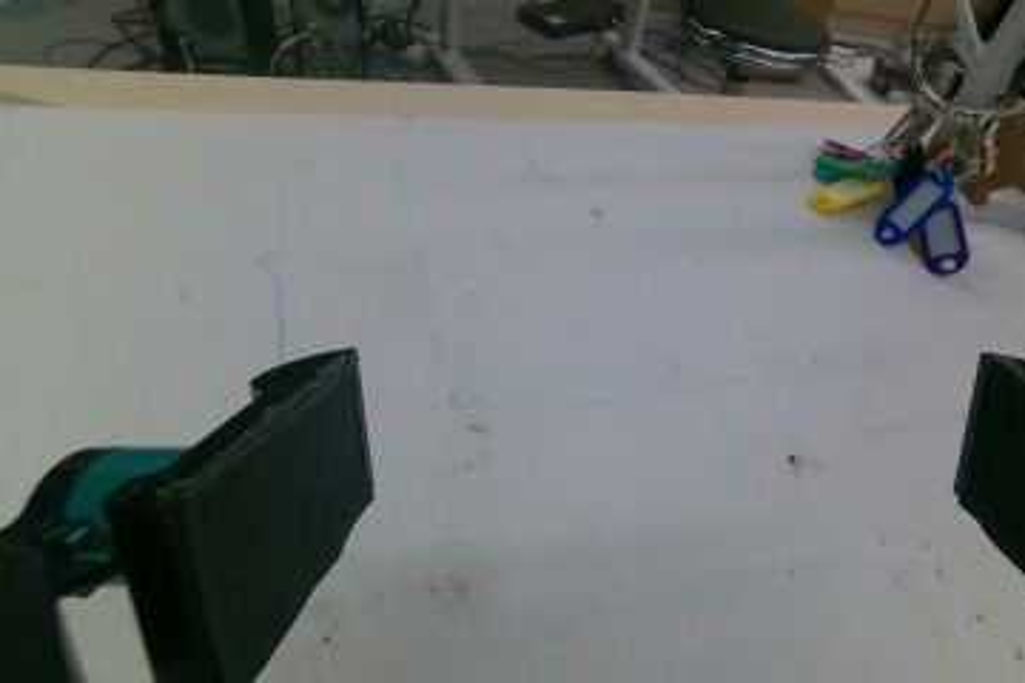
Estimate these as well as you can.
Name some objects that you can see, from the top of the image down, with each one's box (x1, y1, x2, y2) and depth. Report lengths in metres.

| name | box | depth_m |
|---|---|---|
| green key tag | [814, 154, 894, 179] | 0.379 |
| blue key tag | [874, 171, 954, 245] | 0.332 |
| yellow key tag | [809, 176, 888, 213] | 0.364 |
| blue key tag | [917, 202, 971, 276] | 0.336 |

